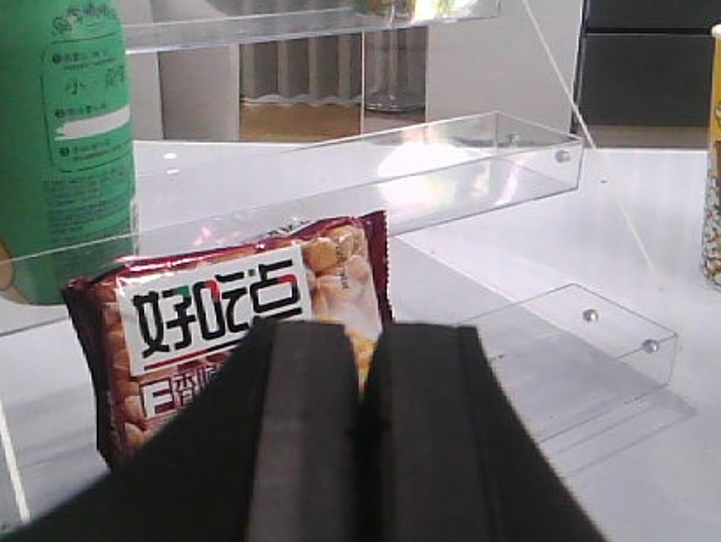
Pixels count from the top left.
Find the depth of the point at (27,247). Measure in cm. Looks like 35.4 centimetres.
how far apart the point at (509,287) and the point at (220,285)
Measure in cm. The distance is about 31.7 centimetres.
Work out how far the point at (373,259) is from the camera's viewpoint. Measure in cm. 39.3 centimetres.
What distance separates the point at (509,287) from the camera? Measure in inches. Estimated at 24.5 inches.
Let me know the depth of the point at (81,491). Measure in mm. Roughly 76 millimetres.
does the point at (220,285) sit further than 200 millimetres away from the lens Yes.
